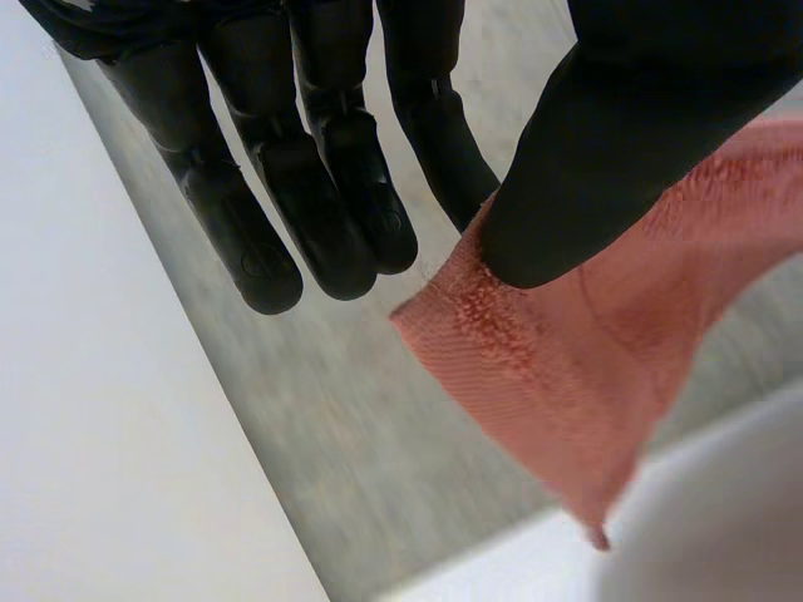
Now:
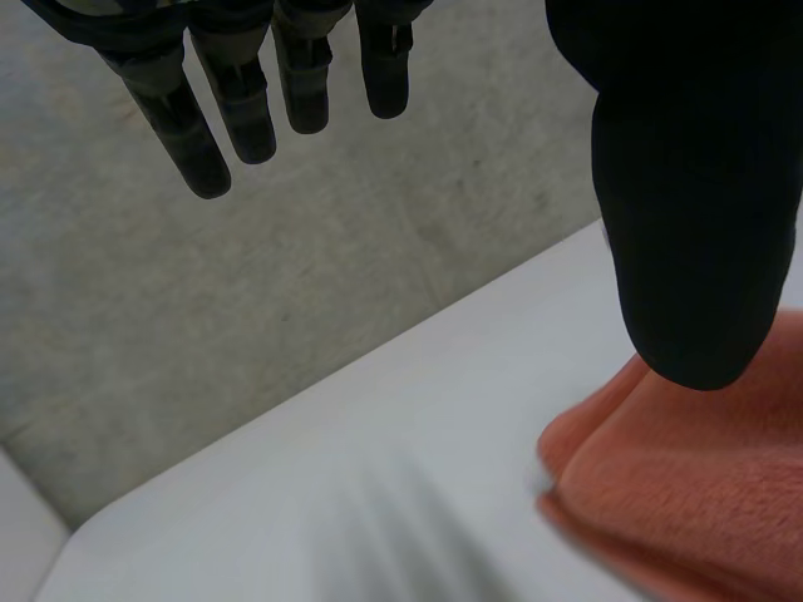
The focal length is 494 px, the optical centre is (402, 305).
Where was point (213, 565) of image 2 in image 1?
out of view
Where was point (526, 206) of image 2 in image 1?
out of view
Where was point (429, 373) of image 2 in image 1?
out of view
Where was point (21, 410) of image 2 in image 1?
[309, 485]
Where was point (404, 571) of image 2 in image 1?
out of view
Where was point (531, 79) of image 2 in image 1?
out of view
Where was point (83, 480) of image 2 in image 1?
[357, 569]
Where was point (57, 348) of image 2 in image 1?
[344, 422]
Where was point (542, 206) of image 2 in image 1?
out of view
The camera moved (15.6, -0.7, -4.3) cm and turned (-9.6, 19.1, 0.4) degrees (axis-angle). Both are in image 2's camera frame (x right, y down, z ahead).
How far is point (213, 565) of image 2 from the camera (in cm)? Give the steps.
In image 1: out of view, so can't triangulate
Estimated depth ≈ 39.1 cm
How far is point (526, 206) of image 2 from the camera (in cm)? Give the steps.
In image 1: out of view, so can't triangulate
Estimated depth ≈ 75.0 cm
